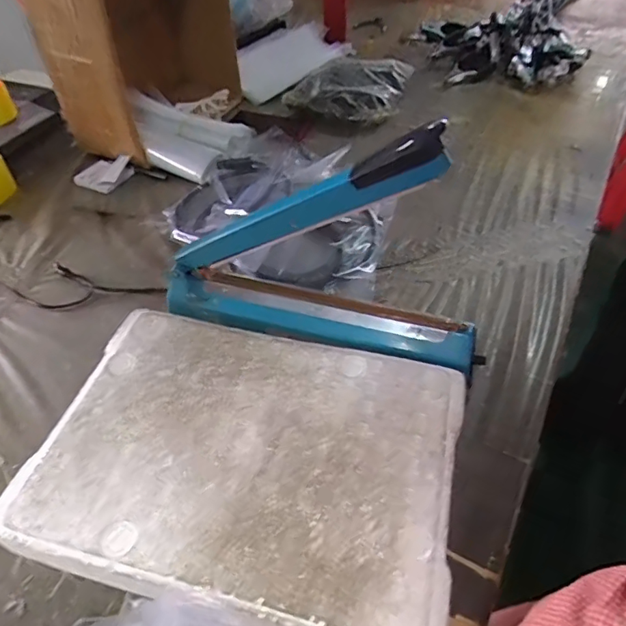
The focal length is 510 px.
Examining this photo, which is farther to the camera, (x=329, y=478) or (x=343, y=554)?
(x=329, y=478)

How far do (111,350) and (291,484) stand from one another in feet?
0.878

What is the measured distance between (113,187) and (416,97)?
70.4 centimetres

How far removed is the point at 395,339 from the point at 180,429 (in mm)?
254

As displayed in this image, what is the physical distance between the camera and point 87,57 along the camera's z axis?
823mm

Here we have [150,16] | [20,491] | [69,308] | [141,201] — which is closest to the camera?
[20,491]

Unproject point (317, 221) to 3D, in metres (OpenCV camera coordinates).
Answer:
(0.005, -0.097, 0.532)

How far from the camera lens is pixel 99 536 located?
44.2 centimetres

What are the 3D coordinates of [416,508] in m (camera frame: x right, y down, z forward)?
(0.092, 0.175, 0.452)

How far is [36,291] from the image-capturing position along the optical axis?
2.437 ft

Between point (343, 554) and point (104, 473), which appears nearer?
point (343, 554)

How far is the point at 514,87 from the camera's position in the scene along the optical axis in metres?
1.206

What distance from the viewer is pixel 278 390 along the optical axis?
544mm

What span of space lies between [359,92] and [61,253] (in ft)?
2.295

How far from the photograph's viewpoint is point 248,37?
1330 mm

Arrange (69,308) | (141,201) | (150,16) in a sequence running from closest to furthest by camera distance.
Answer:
(69,308)
(141,201)
(150,16)

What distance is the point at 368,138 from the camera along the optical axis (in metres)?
1.073

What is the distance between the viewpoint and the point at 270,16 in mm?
1389

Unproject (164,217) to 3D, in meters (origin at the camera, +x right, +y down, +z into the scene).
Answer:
(-0.249, -0.160, 0.848)

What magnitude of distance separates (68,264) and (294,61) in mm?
877

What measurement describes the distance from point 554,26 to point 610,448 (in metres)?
1.129

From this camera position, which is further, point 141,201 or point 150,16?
point 150,16

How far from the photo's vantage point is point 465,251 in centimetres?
79.6
